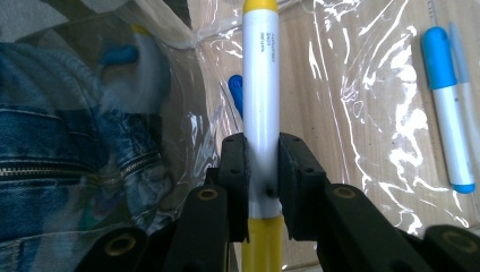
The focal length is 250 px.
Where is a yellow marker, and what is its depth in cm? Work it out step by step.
Position in the image: (262, 251)
Endpoints: (246, 136), (277, 136)
Apparent size = 277 - 246 = 31 px
Physical size ≈ 1.5 cm
Depth = focal length · physical size / apparent size = 250 · 1.5 / 31 = 12.1 cm
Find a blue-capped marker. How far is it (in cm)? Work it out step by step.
Position in the image: (435, 44)
Endpoints: (432, 27), (463, 192)
Apparent size = √((463 - 432)² + (192 - 27)²) = 168 px
Physical size ≈ 13.4 cm
Depth = focal length · physical size / apparent size = 250 · 13.4 / 168 = 19.9 cm
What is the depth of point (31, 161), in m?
0.190
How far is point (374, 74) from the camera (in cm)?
20.6
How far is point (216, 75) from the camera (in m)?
0.222
